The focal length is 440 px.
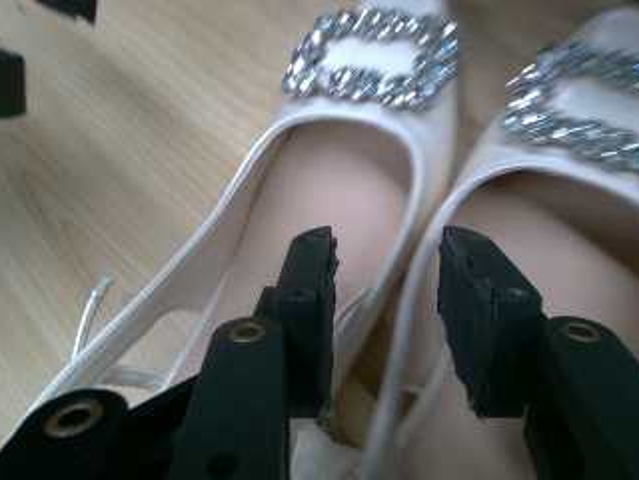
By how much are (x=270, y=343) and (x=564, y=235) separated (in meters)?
0.124

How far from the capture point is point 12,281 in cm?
24.4

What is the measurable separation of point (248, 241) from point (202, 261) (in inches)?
0.84

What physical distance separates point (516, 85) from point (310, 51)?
0.234 ft

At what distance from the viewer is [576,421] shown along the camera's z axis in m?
0.054

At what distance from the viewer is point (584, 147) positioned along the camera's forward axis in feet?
0.365

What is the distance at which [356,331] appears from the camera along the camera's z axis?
0.158 metres

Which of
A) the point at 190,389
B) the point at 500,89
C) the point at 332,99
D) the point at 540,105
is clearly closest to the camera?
the point at 190,389

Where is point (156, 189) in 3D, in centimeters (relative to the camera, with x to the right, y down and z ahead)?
(-8.0, -2.5, 22.0)

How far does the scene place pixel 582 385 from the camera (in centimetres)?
5.5

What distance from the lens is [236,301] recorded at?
0.193 meters

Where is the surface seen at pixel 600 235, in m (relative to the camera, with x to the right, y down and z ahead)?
(0.096, -0.002, 0.142)

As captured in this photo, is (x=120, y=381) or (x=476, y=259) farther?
(x=120, y=381)

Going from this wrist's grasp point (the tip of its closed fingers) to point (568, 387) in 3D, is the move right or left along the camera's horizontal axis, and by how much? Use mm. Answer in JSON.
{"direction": "right", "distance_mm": 17}

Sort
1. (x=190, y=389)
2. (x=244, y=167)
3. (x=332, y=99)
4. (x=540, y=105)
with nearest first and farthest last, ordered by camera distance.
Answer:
1. (x=190, y=389)
2. (x=540, y=105)
3. (x=332, y=99)
4. (x=244, y=167)

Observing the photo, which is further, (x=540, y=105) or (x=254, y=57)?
(x=254, y=57)

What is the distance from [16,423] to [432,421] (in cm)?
20.3

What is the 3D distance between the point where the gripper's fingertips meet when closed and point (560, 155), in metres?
0.056

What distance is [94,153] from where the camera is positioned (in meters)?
0.240

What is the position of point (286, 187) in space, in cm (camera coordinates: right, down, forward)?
(-1.4, -2.3, 19.4)

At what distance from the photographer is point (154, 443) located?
64 mm

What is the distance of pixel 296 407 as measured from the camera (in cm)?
7.9

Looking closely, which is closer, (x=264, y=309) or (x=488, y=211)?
(x=264, y=309)

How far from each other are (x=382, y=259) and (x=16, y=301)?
198 millimetres

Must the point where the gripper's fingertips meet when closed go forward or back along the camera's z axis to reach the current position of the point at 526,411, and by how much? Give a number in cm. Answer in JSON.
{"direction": "back", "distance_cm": 3.6}

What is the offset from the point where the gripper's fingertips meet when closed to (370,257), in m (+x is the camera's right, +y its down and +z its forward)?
(0.003, 0.000, 0.062)

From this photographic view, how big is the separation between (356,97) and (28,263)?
0.669 ft
